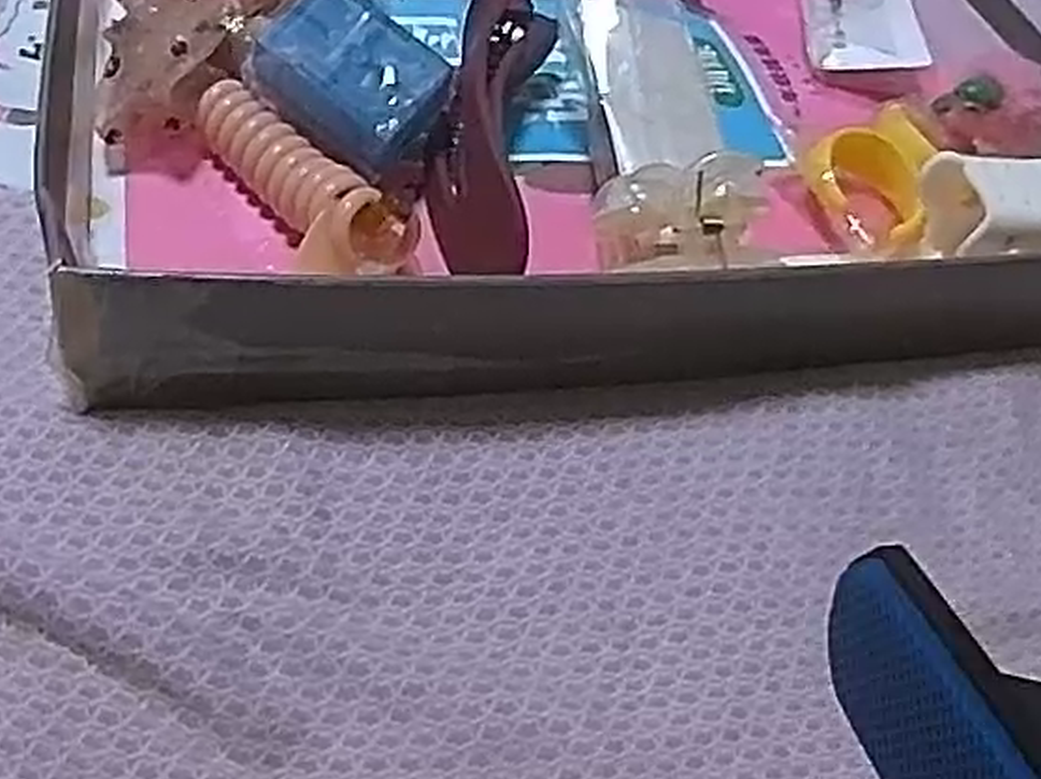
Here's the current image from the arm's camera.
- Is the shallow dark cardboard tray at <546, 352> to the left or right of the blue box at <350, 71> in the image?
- right
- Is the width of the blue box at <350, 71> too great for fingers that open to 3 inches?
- no
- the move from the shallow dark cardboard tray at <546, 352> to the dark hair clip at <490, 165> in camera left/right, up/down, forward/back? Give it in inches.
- 0.3 inches to the left, 1.6 inches up, 1.2 inches forward
